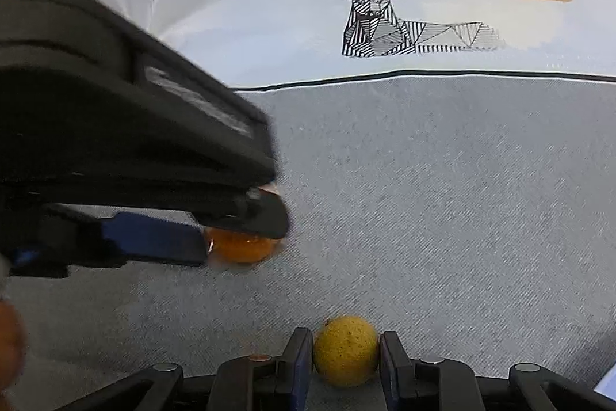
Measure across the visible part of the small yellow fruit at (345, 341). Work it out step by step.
Actual size ~ 2.3 cm
Edge pixels: (345, 316), (345, 387)
Size in the image = 387 - 316 = 71 px
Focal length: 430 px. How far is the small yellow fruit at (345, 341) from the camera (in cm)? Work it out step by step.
Depth = focal length * actual size / size in the image = 430 * 2.3 / 71 = 13.9 cm
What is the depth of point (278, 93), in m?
0.277
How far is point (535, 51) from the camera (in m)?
0.278
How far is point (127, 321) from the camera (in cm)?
18.8
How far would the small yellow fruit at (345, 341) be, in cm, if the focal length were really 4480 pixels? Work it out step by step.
Depth = focal length * actual size / size in the image = 4480 * 2.3 / 71 = 145.1 cm
